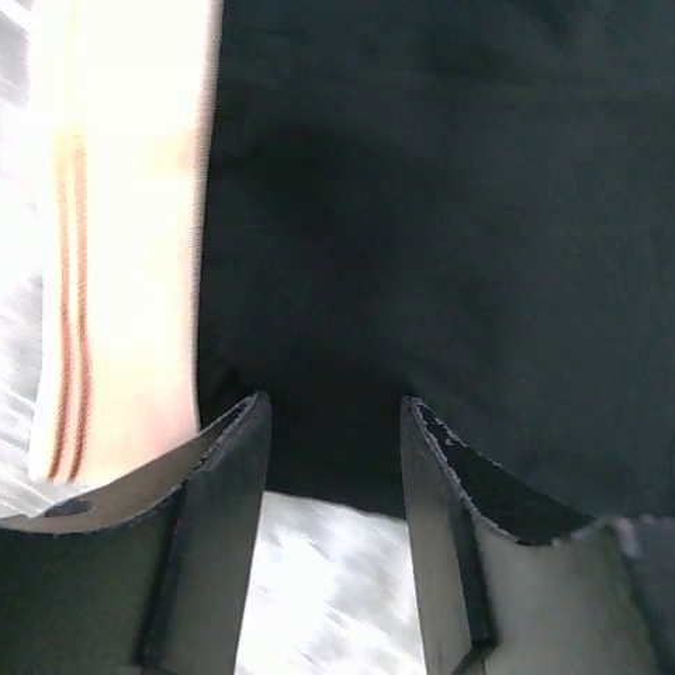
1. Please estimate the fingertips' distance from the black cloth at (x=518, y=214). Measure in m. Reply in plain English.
0.07 m from the fingertips.
